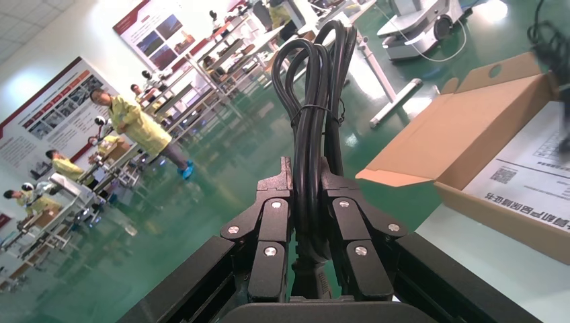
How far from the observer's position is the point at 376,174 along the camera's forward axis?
0.526 m

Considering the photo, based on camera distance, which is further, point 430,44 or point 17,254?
point 17,254

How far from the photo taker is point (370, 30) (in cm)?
299.7

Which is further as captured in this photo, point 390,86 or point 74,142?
point 74,142

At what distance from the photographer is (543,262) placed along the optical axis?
0.965 feet

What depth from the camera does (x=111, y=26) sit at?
590.3 cm

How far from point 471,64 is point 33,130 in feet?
24.769

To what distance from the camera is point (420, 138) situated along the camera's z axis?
1.691 feet

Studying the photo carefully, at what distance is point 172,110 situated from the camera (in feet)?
19.817

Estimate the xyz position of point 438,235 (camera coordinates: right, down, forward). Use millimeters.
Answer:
(206, 94, 392)

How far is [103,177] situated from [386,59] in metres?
5.490

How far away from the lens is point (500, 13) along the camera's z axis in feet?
6.102

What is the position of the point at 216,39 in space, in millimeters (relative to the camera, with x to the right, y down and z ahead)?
(-1416, -2557, 5916)

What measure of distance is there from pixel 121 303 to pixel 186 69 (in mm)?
4565

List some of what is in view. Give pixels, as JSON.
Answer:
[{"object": "yellow coat", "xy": [137, 128]}]

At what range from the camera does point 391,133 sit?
1747mm

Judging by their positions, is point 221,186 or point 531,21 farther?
point 221,186

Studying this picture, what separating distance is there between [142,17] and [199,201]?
484.4 cm
